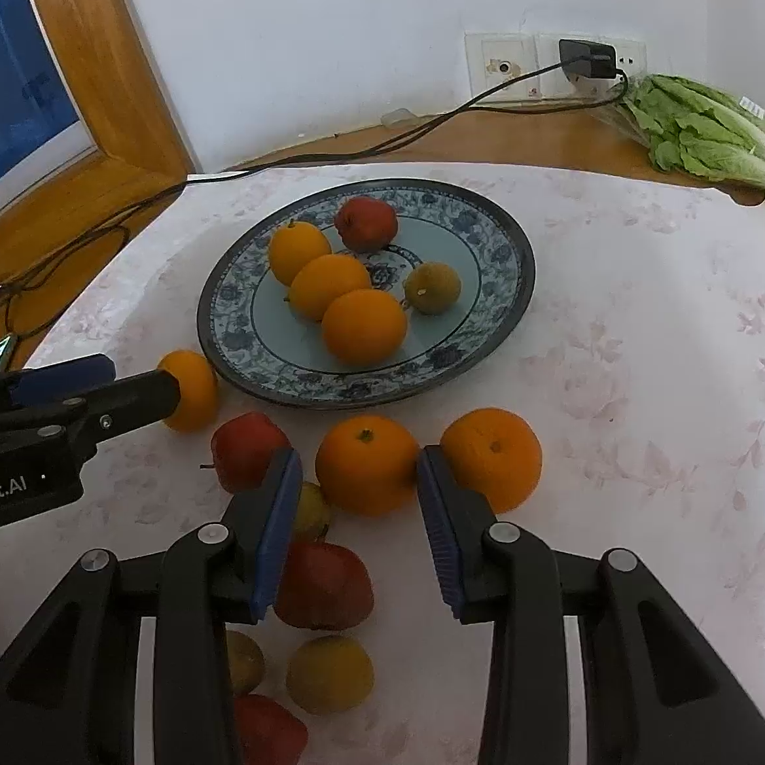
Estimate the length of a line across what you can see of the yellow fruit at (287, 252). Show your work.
True span ≈ 3.2 cm
Edges: (270, 267), (318, 229)
Span in pixels = √((318 - 270)² + (267 - 229)²) = 61 px
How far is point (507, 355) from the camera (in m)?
0.168
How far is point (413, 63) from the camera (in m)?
0.352
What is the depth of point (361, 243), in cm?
21.3
